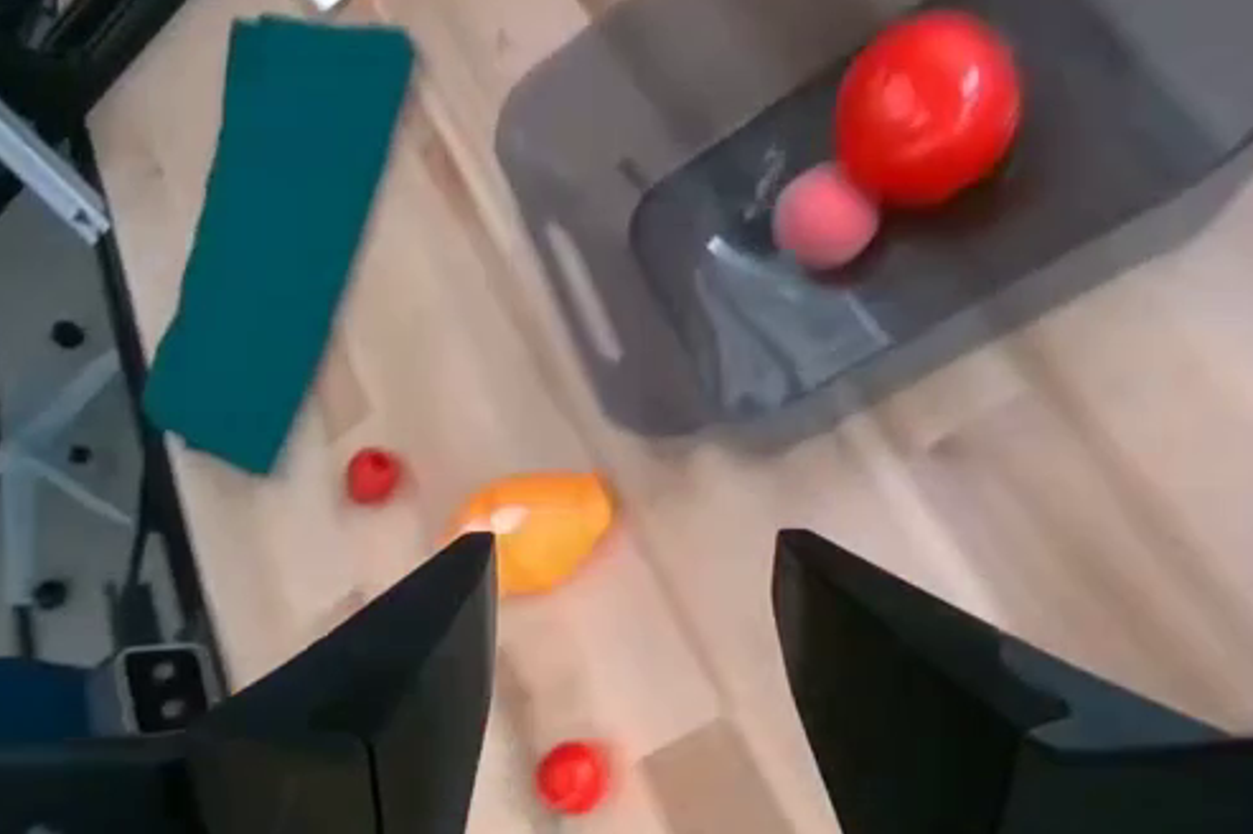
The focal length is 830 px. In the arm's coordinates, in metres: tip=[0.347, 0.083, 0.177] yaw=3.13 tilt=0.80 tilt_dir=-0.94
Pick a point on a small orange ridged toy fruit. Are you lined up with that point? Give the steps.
Small orange ridged toy fruit: pixel (532, 525)
Going straight down, the gripper lands at: (907, 608)
Gap right in the image: about -0.119 m
Gap up in the image: about 0.031 m
Image right, in the arm's axes = (cos(yaw), sin(yaw)) = (cos(3.13), sin(3.13)) = (-1.000, 0.012)
Image up, in the arm's axes = (-sin(yaw), cos(yaw)) = (-0.012, -1.000)
Move = gap right * image right + gap up * image up = -0.119 * (-1.000, 0.012) + 0.031 * (-0.012, -1.000) = (0.119, -0.032) m
New position = tip + move = (0.347, 0.083) + (0.119, -0.032) = (0.466, 0.051) m
Distance to move = sqrt(0.119^2 + (-0.032)^2) = 0.123 m
Lined up (within 0.02 m)? 0.123 >= 0.02, so no
